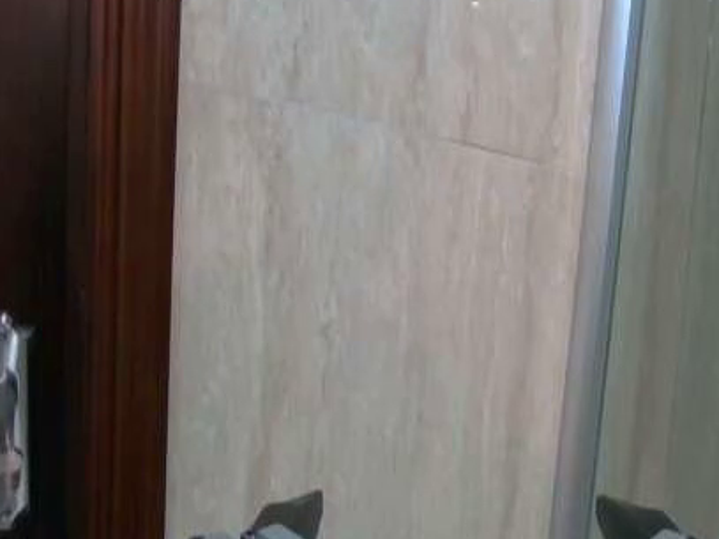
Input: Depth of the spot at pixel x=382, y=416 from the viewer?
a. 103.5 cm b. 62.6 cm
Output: b
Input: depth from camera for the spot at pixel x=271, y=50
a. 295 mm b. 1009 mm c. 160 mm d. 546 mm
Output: d
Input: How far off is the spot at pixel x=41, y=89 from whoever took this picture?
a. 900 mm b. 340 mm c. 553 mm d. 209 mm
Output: c
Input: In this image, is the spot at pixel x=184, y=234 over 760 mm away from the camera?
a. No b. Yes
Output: a
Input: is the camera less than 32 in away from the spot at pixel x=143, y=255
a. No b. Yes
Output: b
